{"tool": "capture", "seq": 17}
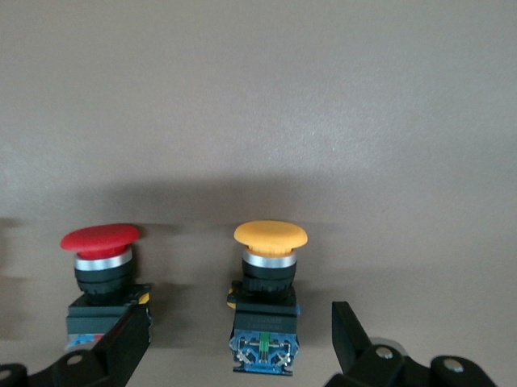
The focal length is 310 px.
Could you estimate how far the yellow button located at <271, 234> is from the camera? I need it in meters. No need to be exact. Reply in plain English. That's 0.16 m.
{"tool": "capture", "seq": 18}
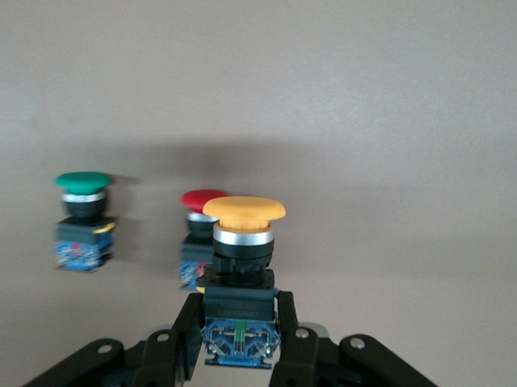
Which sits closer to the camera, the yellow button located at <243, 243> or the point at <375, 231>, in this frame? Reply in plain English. The yellow button located at <243, 243> is in front.
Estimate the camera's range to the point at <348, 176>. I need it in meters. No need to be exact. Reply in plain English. Around 0.26 m.
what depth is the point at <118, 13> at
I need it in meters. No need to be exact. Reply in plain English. I'd estimate 0.24 m.
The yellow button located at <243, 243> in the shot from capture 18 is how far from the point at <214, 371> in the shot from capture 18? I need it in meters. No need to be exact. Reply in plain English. roughly 0.22 m
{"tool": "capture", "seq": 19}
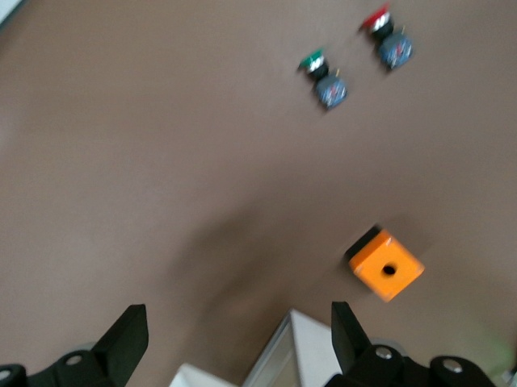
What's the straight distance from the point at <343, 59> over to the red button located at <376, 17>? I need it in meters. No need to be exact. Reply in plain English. Around 0.07 m, point to point.
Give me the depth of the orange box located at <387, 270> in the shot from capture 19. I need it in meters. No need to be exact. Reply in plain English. It's 0.48 m away.
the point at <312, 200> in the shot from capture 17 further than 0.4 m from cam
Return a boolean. false
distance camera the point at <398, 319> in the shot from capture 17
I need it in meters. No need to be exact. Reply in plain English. Its depth is about 0.19 m.
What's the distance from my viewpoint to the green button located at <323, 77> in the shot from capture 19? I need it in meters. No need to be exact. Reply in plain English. The camera is 0.45 m from the green button located at <323, 77> in the shot from capture 19.
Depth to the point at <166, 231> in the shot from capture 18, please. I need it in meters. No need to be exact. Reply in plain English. 0.27 m from the camera.
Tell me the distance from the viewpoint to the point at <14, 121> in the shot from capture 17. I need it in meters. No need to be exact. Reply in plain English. 0.18 m, roughly.
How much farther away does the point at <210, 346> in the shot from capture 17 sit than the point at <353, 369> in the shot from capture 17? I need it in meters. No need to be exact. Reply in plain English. Estimated 0.10 m.
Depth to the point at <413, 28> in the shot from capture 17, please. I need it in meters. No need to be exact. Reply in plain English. That's 0.17 m.
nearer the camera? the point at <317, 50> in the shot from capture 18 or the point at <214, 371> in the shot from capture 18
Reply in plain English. Should be the point at <317, 50> in the shot from capture 18.
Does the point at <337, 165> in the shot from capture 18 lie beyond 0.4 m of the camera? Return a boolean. false
